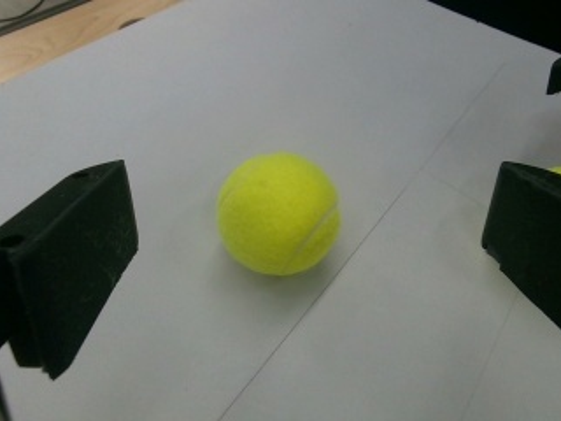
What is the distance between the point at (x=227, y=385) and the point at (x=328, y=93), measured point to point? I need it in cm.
Looks like 24.2cm.
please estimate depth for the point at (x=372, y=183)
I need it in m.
The point at (x=372, y=183) sits about 0.271m away.
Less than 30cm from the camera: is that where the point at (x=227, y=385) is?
yes
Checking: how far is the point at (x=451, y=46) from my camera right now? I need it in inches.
Maybe 15.4in.
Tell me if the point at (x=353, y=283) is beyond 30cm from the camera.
no
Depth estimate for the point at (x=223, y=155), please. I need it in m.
Estimated at 0.275m.
